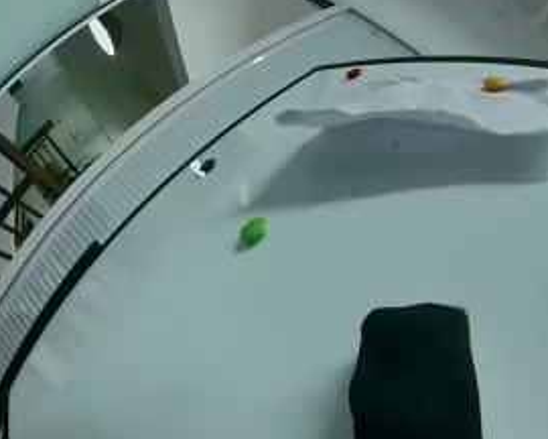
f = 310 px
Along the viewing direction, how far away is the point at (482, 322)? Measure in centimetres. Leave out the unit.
11.5
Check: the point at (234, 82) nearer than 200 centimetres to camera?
Yes
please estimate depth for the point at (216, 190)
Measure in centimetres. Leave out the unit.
41.9
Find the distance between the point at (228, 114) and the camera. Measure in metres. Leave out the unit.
0.940
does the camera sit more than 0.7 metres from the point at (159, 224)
No
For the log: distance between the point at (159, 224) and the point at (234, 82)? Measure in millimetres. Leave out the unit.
680
